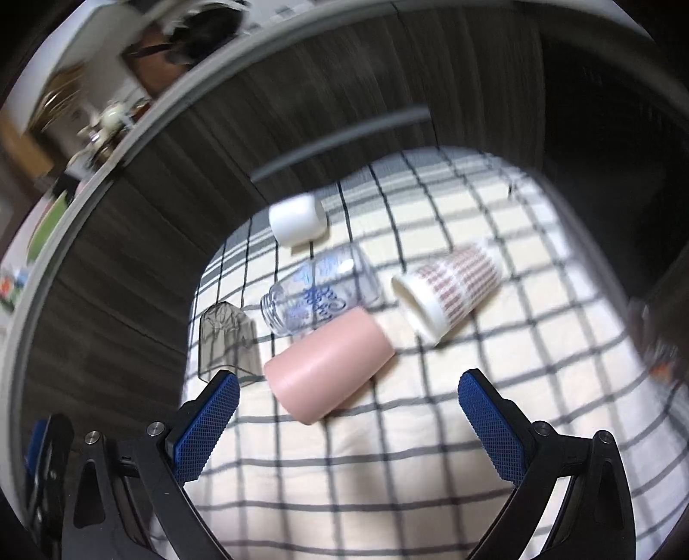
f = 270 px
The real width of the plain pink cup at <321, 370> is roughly 67 millimetres.
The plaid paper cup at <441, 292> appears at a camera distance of 205 millimetres.
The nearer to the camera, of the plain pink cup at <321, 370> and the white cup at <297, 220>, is the plain pink cup.
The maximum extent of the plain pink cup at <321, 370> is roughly 104 millimetres.
